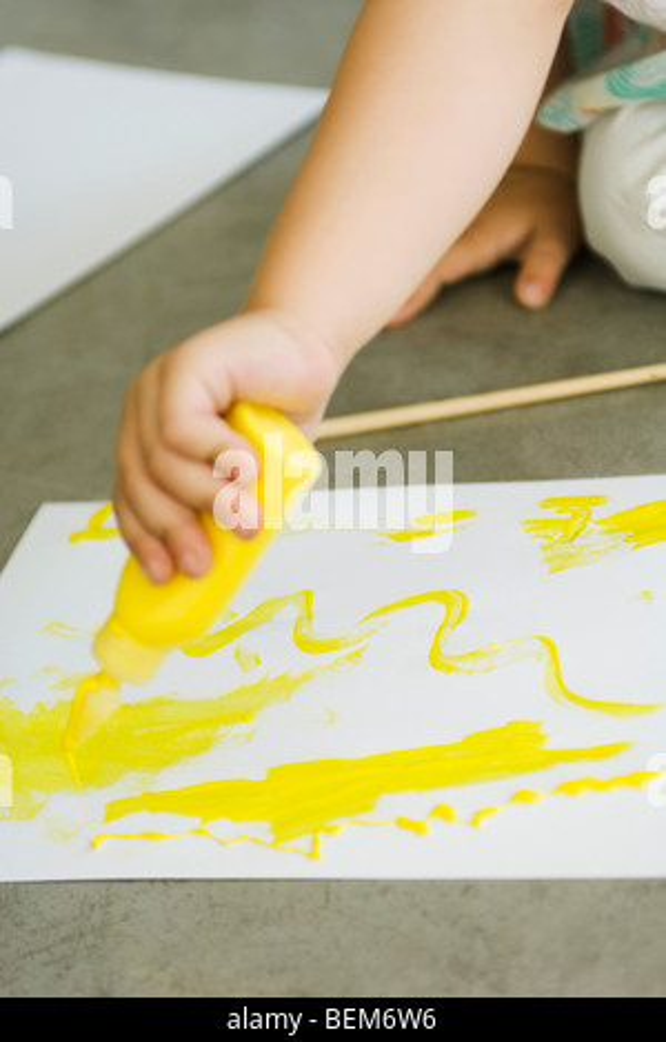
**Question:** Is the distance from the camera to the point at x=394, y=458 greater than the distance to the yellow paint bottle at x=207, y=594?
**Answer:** yes

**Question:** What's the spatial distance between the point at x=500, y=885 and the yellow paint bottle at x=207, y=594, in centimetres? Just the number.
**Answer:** 13.1

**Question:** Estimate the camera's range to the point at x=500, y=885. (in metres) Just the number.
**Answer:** 0.684

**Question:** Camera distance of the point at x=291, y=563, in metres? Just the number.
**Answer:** 0.841

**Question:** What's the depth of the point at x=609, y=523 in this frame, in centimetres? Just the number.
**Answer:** 82.8

